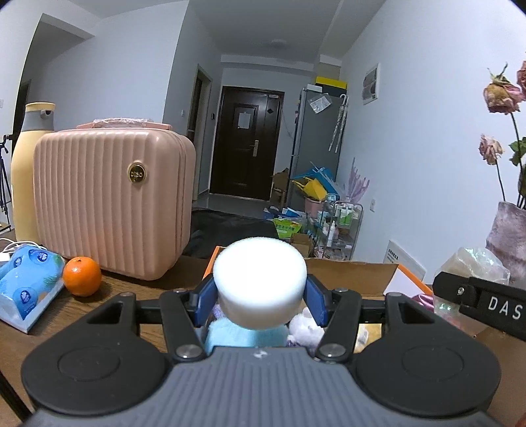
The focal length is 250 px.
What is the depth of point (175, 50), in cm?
210.7
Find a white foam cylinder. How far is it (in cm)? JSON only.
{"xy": [260, 275], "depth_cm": 13.7}
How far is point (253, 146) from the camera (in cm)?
454.0
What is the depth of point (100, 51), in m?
2.04
